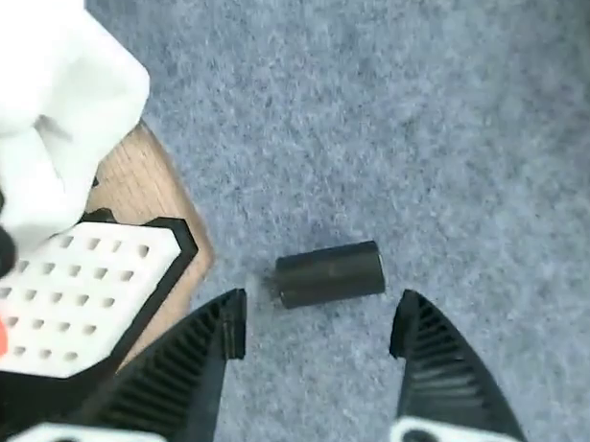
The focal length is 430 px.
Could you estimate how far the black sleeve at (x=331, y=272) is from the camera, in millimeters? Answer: About 139 mm.
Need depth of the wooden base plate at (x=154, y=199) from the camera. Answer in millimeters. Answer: About 160 mm.
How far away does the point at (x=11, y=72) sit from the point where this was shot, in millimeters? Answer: About 91 mm.
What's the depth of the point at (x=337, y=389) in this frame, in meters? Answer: About 0.151 m.
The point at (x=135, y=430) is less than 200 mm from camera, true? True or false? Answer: True.
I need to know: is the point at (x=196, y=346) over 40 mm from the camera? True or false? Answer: True.
